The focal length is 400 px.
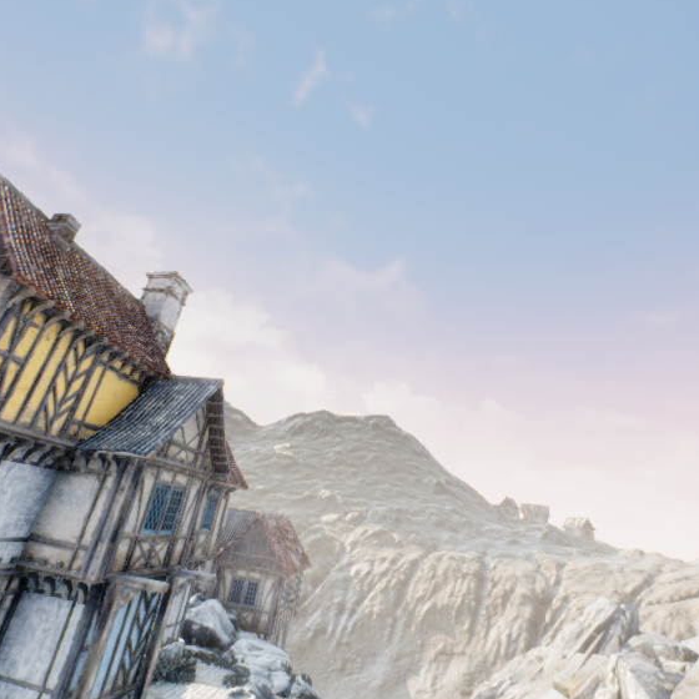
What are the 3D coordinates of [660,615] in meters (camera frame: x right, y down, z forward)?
(31.74, 27.00, 41.46)

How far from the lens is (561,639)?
37736 mm

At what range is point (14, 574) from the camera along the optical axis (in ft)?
35.0

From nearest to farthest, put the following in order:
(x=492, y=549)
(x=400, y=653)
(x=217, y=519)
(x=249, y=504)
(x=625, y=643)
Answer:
(x=217, y=519)
(x=625, y=643)
(x=400, y=653)
(x=492, y=549)
(x=249, y=504)

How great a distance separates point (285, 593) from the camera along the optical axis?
25.0 meters

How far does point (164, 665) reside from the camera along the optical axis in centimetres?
1584

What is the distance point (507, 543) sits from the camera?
75604mm

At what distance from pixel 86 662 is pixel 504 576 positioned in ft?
189

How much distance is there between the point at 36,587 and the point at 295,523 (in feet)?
208

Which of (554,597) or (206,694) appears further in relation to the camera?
(554,597)

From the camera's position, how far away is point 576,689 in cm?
3072

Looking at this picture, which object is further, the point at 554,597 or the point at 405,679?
the point at 554,597

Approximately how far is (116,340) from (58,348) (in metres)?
1.75

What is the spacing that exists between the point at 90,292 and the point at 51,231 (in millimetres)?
2002

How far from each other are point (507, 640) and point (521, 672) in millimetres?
5594

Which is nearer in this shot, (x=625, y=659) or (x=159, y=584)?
(x=159, y=584)

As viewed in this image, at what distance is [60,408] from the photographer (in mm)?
10694

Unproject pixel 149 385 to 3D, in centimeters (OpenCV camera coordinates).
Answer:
(-701, 122, 1421)

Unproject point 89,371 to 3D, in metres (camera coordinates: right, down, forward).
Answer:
(-7.37, 0.59, 11.51)

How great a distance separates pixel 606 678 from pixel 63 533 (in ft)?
117

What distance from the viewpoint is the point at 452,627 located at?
46418 millimetres

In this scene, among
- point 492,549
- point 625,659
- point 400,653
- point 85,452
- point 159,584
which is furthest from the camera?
point 492,549

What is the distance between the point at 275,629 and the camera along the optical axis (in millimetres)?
23629
